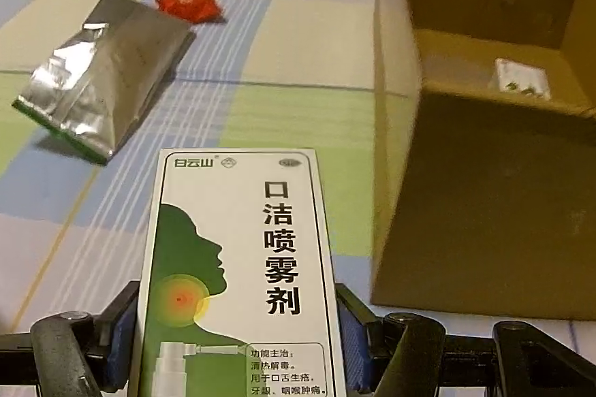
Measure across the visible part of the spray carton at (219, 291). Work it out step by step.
True size ~ 4.9 cm
Edges: (139, 294), (334, 289)
Size in pixels = sqrt((334 - 139)**2 + (294 - 289)**2) = 195 px
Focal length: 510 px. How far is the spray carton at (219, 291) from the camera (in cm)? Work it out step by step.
Depth = focal length * true size / size in pixels = 510 * 4.9 / 195 = 12.8 cm
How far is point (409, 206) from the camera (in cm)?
20.2
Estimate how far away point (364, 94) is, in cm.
39.7
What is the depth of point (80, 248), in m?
0.286
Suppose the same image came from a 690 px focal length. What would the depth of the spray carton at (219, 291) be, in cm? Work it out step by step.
Depth = focal length * true size / size in pixels = 690 * 4.9 / 195 = 17.3 cm
